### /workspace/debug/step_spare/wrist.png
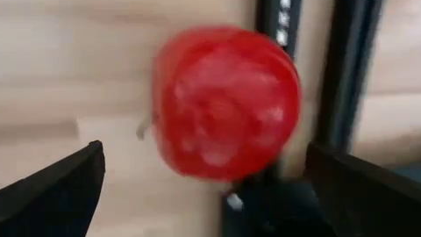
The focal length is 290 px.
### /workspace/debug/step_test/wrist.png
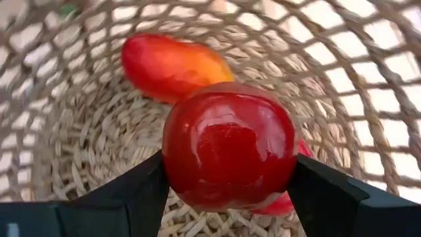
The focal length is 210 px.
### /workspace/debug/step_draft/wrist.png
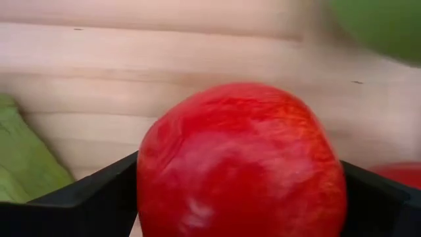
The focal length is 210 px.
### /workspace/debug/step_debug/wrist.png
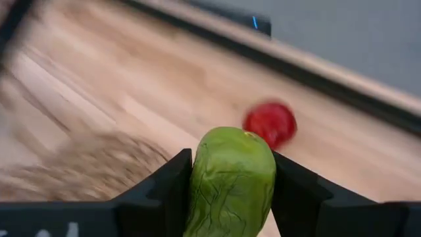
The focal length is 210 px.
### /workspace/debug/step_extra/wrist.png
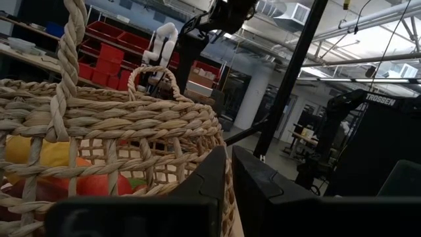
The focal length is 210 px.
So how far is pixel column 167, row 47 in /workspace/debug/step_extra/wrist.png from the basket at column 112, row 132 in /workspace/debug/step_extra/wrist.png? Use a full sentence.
The estimated distance from the basket at column 112, row 132 in /workspace/debug/step_extra/wrist.png to pixel column 167, row 47 in /workspace/debug/step_extra/wrist.png is 258.9 cm.
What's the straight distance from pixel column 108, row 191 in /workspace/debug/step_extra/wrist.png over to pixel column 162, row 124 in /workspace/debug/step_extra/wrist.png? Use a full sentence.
A string stretched from pixel column 108, row 191 in /workspace/debug/step_extra/wrist.png to pixel column 162, row 124 in /workspace/debug/step_extra/wrist.png would measure 6.2 cm.
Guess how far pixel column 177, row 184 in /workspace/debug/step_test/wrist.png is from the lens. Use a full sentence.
Pixel column 177, row 184 in /workspace/debug/step_test/wrist.png has a depth from the camera of 8.6 cm.
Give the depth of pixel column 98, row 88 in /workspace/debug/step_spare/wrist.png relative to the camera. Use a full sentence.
From the look of it, pixel column 98, row 88 in /workspace/debug/step_spare/wrist.png is 17.1 cm from the camera.
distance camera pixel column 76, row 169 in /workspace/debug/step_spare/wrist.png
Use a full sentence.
Pixel column 76, row 169 in /workspace/debug/step_spare/wrist.png lies at roughly 7.9 cm from the camera.
